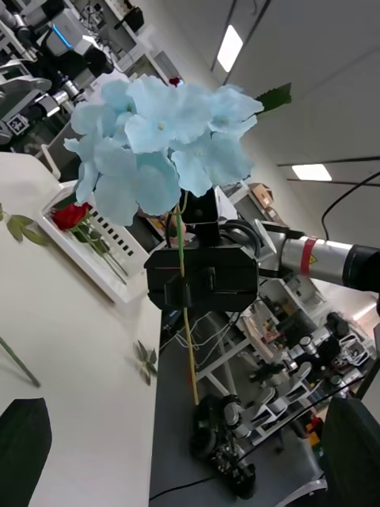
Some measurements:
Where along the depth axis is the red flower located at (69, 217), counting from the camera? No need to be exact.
Approx. 34 in.

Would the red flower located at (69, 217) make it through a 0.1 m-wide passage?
Yep.

